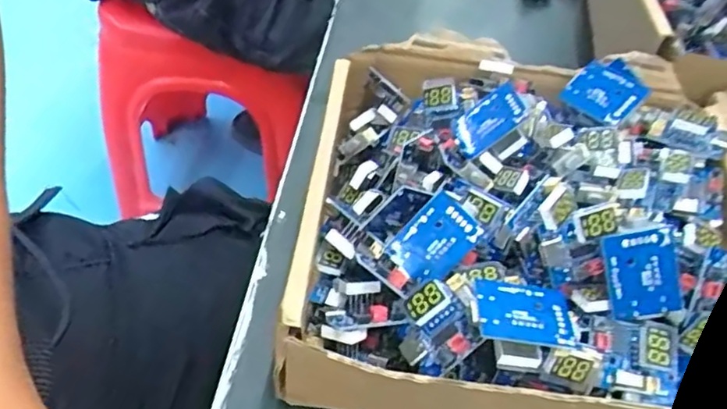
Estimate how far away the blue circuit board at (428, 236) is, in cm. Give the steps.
Endpoints: (406, 276), (468, 213)
Real size ≈ 2.9 cm
Size in the image = √((468 - 406)² + (276 - 213)²) = 88 px
Focal length ≈ 620 px
Depth = focal length × real size / size in the image = 620 × 2.9 / 88 = 20.4 cm
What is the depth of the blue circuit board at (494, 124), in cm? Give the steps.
Endpoints: (458, 146), (521, 98)
Real size ≈ 3.0 cm
Size in the image = √((521 - 458)² + (146 - 98)²) = 79 px
Depth = focal length × real size / size in the image = 620 × 3.0 / 79 = 23.5 cm
